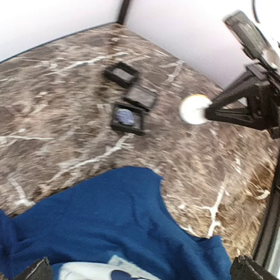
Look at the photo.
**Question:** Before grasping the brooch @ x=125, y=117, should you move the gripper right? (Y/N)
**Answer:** N

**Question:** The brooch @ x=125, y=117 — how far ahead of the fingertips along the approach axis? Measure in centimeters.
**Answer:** Around 38.5cm forward.

